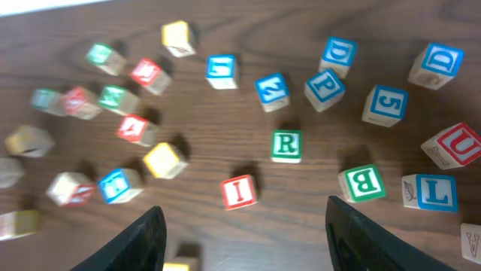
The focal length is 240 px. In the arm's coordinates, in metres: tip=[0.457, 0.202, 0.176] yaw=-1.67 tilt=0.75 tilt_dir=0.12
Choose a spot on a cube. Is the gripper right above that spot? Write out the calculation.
Cube: pixel (437, 65)
Spot straight below the gripper: (272, 215)
Gap right in the picture: about 0.169 m
Gap up in the picture: about 0.141 m
Picture right, in the arm's axes = (cos(yaw), sin(yaw)) = (cos(-1.67), sin(-1.67)) = (-0.099, -0.995)
Picture up, in the arm's axes = (-sin(yaw), cos(yaw)) = (0.995, -0.099)
Move = gap right * picture right + gap up * picture up = 0.169 * (-0.099, -0.995) + 0.141 * (0.995, -0.099) = (0.124, -0.182) m
New position = tip + move = (0.457, 0.202) + (0.124, -0.182) = (0.581, 0.020) m
Distance to move = sqrt(0.124^2 + (-0.182)^2) = 0.220 m
Lined up (within 0.02 m)? 0.220 >= 0.02, so no
